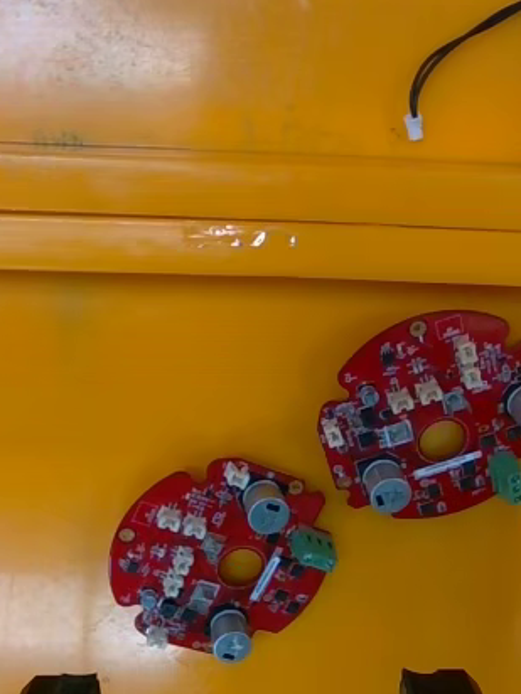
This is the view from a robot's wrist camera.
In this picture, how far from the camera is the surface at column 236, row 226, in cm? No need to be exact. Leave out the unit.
18

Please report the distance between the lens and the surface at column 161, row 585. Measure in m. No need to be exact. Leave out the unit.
0.27

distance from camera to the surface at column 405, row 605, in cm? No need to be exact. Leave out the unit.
29

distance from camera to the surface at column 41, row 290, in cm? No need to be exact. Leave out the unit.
25

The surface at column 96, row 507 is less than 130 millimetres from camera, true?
no

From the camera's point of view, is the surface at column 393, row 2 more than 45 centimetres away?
no

